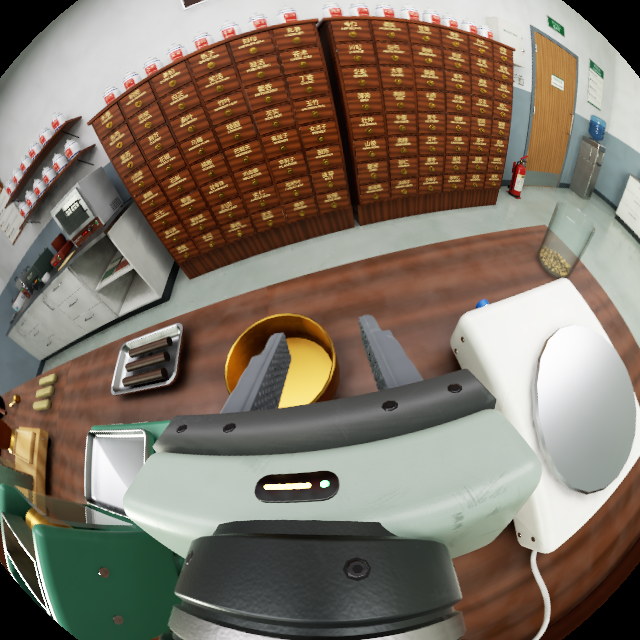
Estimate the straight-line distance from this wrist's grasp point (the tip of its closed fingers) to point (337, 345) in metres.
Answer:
0.104

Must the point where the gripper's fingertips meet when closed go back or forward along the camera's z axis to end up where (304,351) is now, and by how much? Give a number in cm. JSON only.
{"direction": "forward", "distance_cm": 10.2}

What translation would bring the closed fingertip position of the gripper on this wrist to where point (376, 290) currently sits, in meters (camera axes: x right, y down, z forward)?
(0.074, -0.055, 0.138)

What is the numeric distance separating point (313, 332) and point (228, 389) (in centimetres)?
11.5

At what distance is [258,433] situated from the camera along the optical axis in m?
0.064

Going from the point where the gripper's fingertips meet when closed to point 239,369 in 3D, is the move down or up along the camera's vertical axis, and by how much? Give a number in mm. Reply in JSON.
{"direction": "down", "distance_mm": 44}

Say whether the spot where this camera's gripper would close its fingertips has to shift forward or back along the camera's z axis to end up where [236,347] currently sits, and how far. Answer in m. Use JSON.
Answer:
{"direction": "forward", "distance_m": 0.077}

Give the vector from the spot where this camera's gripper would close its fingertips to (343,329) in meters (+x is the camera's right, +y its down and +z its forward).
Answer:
(0.026, -0.003, 0.112)

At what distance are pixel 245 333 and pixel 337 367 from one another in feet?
0.364

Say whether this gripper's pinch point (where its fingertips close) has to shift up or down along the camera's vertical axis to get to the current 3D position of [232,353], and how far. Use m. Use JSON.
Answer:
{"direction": "down", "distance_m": 0.023}

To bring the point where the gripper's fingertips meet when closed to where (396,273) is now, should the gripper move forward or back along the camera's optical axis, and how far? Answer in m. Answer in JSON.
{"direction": "forward", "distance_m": 0.149}

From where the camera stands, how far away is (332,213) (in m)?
1.695

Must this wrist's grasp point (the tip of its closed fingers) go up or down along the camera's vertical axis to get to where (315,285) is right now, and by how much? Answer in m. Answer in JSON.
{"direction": "up", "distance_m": 0.065}

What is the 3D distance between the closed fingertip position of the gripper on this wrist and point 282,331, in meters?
0.121

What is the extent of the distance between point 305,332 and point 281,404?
0.091 metres

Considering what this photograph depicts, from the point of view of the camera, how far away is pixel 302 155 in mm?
1278

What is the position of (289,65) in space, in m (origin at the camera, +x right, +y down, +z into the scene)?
(-0.167, -1.397, 0.789)

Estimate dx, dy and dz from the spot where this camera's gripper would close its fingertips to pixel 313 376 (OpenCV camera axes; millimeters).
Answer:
(-10, 49, 81)

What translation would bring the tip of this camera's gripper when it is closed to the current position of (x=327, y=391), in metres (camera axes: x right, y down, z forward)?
(0.004, 0.052, 0.033)

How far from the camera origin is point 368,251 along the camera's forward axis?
1.634m
